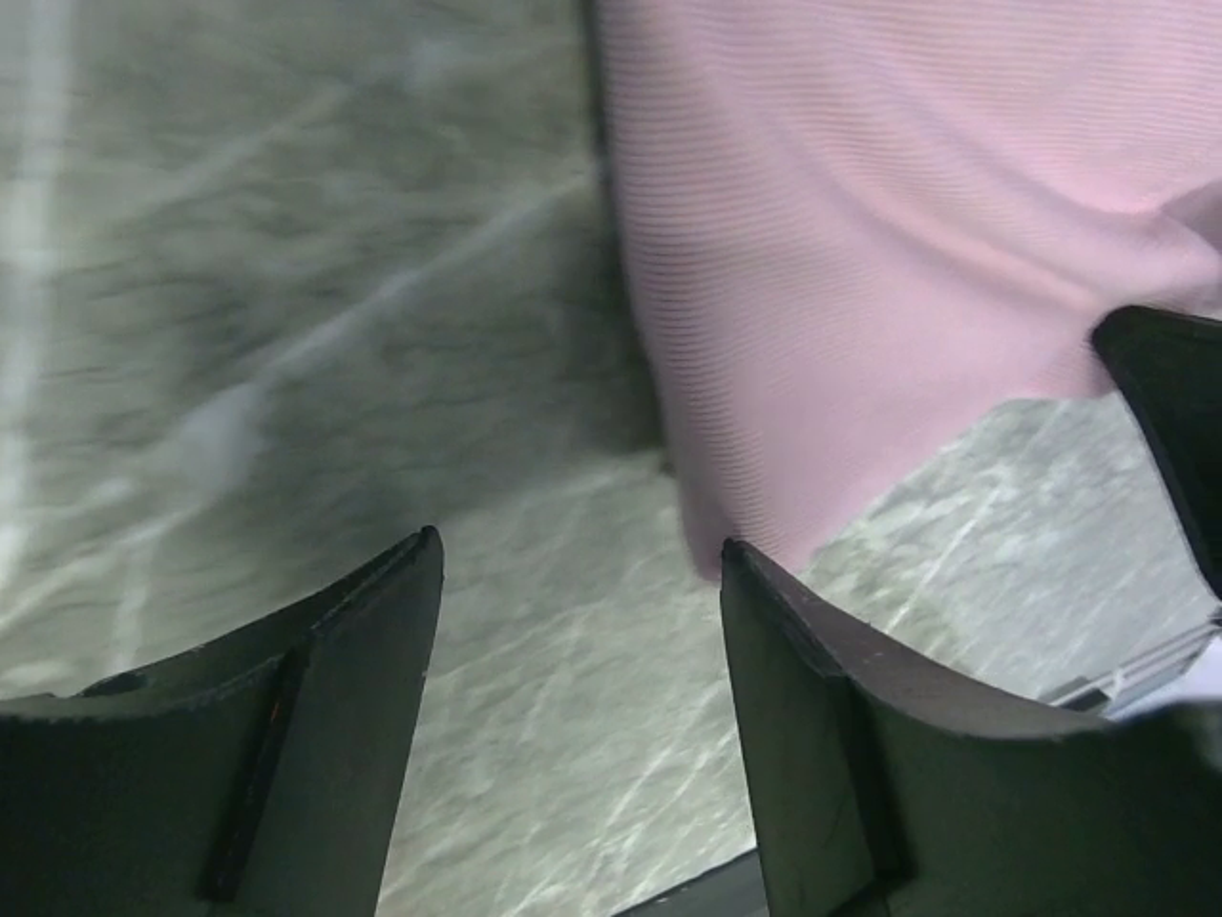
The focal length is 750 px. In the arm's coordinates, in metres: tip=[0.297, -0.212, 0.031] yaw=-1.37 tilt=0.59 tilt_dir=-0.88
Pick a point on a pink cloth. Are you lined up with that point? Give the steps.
Pink cloth: at (892, 201)
Where the gripper would land: (534, 496)
Error right in the picture ≈ 0.079 m
Error up in the picture ≈ 0.056 m
Picture right, in the arm's axes = (cos(yaw), sin(yaw)) = (cos(-1.37), sin(-1.37)) = (0.199, -0.980)
Picture up, in the arm's axes = (-sin(yaw), cos(yaw)) = (0.980, 0.199)
Move = error right · picture right + error up · picture up = 0.079 · (0.199, -0.980) + 0.056 · (0.980, 0.199) = (0.071, -0.066) m
New position = tip + move = (0.297, -0.212) + (0.071, -0.066) = (0.368, -0.278) m
Length of the move = √(0.071² + (-0.066)²) = 0.097 m
Lined up (within 0.02 m)? 0.097 ≥ 0.02, so no
